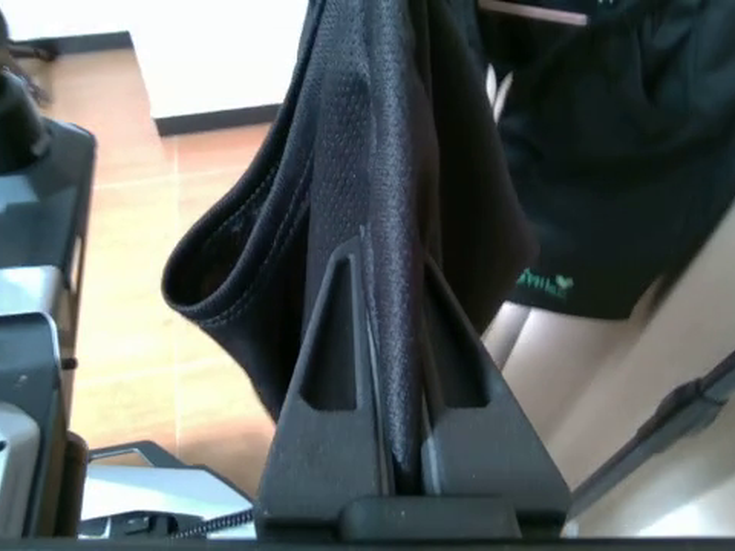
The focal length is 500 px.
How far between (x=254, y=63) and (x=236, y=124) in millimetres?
250

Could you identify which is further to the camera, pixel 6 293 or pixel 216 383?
pixel 216 383

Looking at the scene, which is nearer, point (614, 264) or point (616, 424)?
point (614, 264)

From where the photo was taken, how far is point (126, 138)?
6.135ft

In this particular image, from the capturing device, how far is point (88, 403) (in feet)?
3.88

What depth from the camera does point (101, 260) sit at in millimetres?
1463

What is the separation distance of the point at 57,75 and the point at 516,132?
2.35 meters

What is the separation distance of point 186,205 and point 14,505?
4.742 feet

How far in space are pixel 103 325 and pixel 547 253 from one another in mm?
1197

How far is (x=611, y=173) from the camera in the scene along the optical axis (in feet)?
1.81

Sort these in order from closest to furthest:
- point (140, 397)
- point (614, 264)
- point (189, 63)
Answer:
1. point (614, 264)
2. point (140, 397)
3. point (189, 63)

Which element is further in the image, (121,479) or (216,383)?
(216,383)

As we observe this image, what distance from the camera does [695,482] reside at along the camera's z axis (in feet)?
2.18

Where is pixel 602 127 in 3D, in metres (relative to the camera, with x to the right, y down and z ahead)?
(0.243, -0.154, 0.523)

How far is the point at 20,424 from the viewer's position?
0.33 meters

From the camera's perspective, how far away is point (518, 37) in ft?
1.64

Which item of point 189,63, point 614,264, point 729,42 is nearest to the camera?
point 729,42

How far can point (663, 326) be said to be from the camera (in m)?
0.65

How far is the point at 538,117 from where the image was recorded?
1.782ft

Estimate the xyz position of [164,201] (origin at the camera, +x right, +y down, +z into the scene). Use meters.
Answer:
(-0.695, -0.254, 1.649)

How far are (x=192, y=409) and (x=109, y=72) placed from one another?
176.3 cm

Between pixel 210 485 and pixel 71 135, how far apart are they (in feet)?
2.17

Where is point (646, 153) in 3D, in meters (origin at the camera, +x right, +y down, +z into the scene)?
(0.289, -0.126, 0.523)
